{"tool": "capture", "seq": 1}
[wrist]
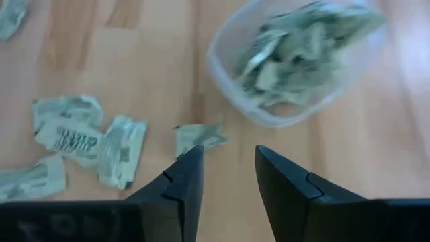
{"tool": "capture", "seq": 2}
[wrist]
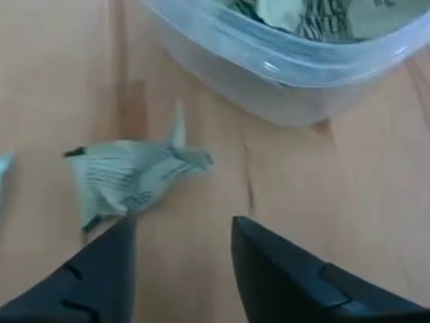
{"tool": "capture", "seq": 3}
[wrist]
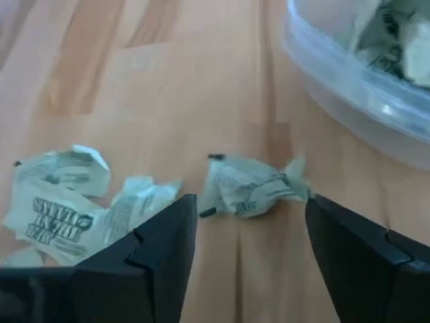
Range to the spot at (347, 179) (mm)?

114 millimeters.

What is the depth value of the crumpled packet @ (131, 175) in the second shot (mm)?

115 millimeters.

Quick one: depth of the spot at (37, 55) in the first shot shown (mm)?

197 millimeters.

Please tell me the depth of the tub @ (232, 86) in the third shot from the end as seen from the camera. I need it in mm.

153 millimeters.

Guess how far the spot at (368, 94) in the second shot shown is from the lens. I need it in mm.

144 millimeters.

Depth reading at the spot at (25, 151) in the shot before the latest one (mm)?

128 millimeters.

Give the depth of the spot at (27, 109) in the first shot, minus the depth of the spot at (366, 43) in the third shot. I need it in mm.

69 millimeters.

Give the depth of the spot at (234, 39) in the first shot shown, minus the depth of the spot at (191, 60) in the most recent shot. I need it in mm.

51 millimeters.

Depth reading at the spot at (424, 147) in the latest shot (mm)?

110 millimeters.

